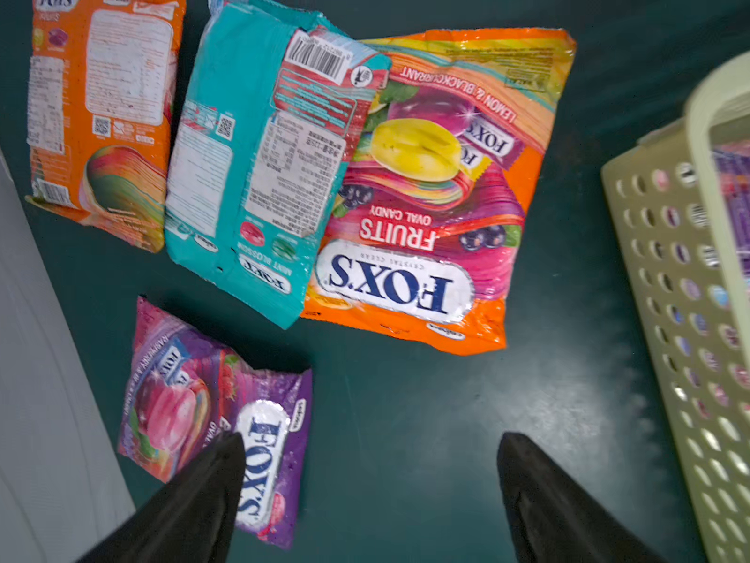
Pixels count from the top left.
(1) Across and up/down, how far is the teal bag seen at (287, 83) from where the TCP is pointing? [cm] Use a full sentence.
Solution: To face the teal bag seen at (287, 83) head-on, the hand should translate 4.7 centimeters left and 9.7 centimeters up.
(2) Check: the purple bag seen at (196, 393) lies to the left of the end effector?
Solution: Yes
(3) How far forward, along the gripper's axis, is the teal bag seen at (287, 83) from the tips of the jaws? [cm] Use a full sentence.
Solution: The along-axis distance from the fingertips to the teal bag seen at (287, 83) works out to 14.0 centimeters.
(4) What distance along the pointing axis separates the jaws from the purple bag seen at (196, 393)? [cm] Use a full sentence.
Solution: Measured along the approach axis, the fingertips are short of the purple bag seen at (196, 393) by 10.1 centimeters.
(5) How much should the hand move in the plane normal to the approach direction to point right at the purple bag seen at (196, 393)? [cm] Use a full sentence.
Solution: Aligning the claw with the purple bag seen at (196, 393) in gripper coordinates takes 12.4 centimeters left and 8.4 centimeters down.
